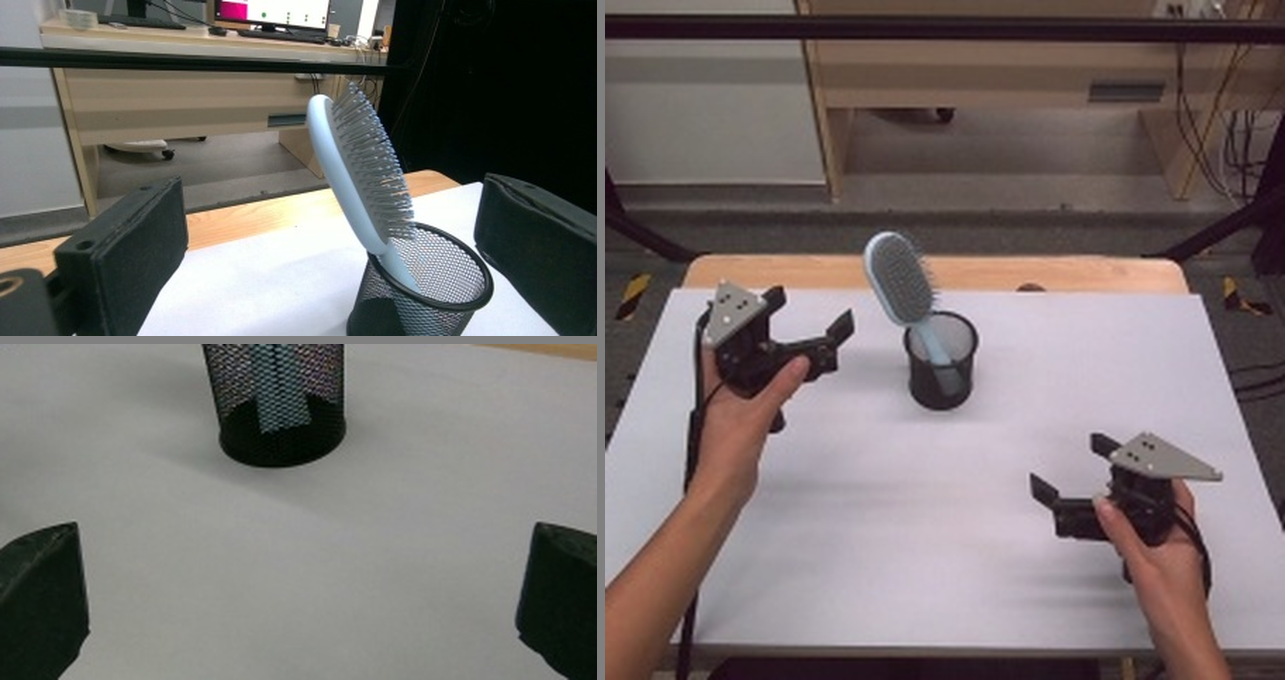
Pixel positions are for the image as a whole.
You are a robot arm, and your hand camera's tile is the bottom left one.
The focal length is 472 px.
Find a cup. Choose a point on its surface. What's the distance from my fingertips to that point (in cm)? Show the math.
Where the fingertips would meet: pixel (295, 538), depth: about 11.2 cm
Cup: pixel (277, 353), depth: about 23.7 cm
Forward = object depth - fingertip depth = 23.7 - 11.2 = 12.5 cm
Right of the fingertips: about 0.1 cm
Down from the fingertips: about -8.5 cm
Straight-line distance = sqrt(forward^2 + right^2 + down^2) = sqrt(12.5^2 + 0.1^2 + (-8.5)^2) = 15.1 cm
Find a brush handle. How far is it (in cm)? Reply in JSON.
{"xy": [273, 390], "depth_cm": 25.1}
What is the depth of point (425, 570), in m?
0.208
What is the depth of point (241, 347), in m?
0.238
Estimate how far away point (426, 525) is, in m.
0.230
